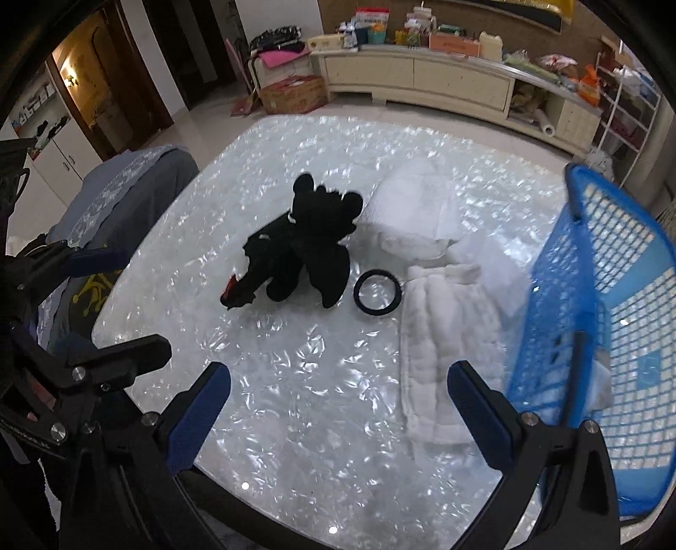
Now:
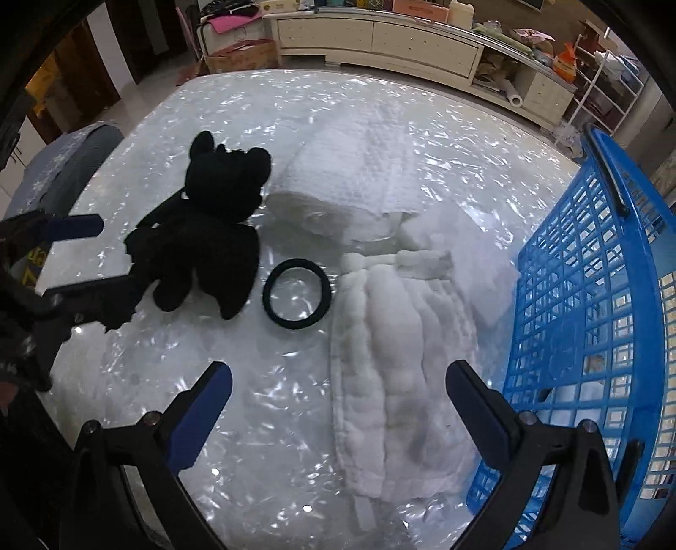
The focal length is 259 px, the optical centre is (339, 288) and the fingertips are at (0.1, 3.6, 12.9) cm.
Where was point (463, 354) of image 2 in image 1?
[489, 334]
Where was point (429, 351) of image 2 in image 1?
[466, 331]
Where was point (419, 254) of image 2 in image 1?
[460, 267]
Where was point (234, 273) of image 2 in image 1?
[334, 276]
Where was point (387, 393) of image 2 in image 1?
[438, 355]
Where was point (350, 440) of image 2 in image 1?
[412, 392]
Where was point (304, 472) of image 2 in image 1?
[375, 420]
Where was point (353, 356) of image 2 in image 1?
[416, 332]
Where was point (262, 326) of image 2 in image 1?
[351, 314]
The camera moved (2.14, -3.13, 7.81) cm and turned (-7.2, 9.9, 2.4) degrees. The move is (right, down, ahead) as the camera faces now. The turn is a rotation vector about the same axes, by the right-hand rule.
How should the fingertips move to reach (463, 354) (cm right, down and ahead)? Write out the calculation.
In image 1: (489, 334)
Lens distortion: significant, but it mostly cancels in the depth
With the camera's turn undone = (489, 334) rotated by (7.2, -9.9, -2.4) degrees = (434, 294)
Shift in y = 294 − 354 = -60 px
Pixels from centre = 294 − 288 = 6 px
Depth = (focal length × move down − pixels from centre × move ahead) / shift = (259 × (-3.13) − 6 × 7.81) / (-60) = (-810.67 − 46.86) / (-60) = -857.53 / (-60) = 14.3 cm
Right of the camera ≈ 7.6 cm
Down from the camera ≈ 4.1 cm
Offset = (right, down, depth) − fingertips = (7.6, 4.1, 14.3) − (0.1, 3.6, 12.9) = (7.5, 0.5, 1.4) cm
Between the fingers? no
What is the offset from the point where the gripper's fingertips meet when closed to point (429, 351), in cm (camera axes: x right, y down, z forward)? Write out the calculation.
In image 1: (466, 331)
Lens distortion: small
With the camera's turn undone = (466, 331) rotated by (7.2, -9.9, -2.4) degrees = (414, 292)
Shift in y = 292 − 351 = -59 px
Pixels from centre = 292 − 288 = 4 px
Depth = (focal length × move down − pixels from centre × move ahead) / shift = (259 × (-3.13) − 4 × 7.81) / (-59) = (-810.67 − 31.24) / (-59) = -841.91 / (-59) = 14.3 cm
Right of the camera ≈ 5.3 cm
Down from the camera ≈ 3.7 cm
Offset = (right, down, depth) − fingertips = (5.3, 3.7, 14.3) − (0.1, 3.6, 12.9) = (5.2, 0.1, 1.4) cm
Between the fingers? no
